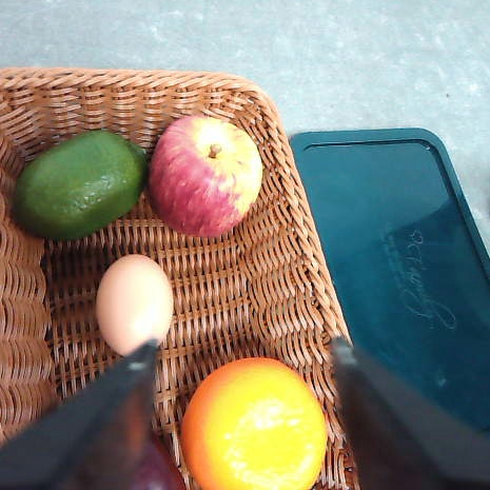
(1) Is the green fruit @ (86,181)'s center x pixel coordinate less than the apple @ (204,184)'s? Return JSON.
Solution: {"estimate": "yes"}
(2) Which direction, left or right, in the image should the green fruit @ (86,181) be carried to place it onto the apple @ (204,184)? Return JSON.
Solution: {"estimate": "right"}
